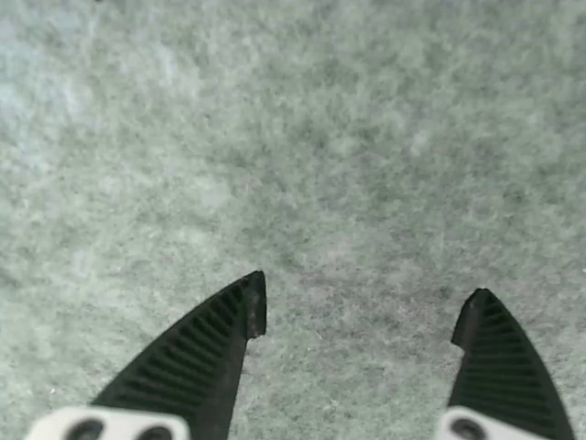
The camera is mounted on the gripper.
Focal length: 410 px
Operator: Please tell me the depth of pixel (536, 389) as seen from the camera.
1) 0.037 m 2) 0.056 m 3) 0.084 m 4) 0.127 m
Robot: 3
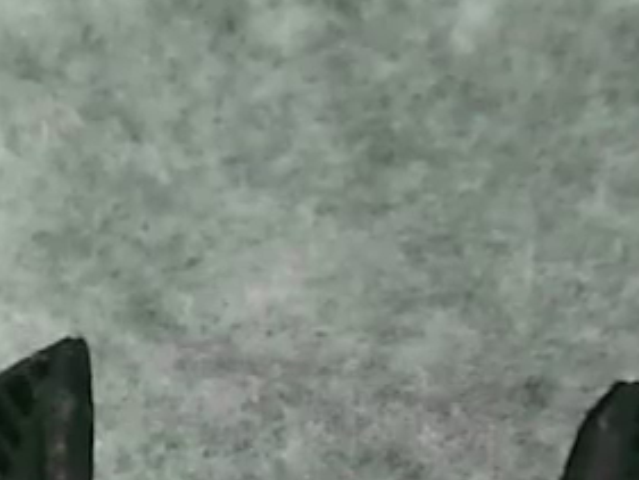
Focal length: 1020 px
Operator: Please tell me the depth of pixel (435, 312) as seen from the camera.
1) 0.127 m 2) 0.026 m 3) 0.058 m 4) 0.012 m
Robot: 1
